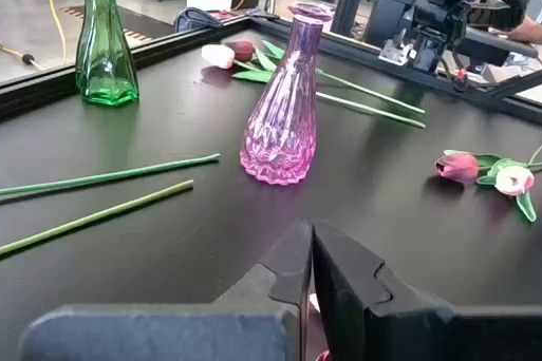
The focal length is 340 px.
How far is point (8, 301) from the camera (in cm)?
18.4
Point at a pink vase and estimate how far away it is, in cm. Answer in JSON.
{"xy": [283, 107], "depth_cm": 29.0}
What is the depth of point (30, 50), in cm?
227.1
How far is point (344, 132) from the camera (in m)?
0.422
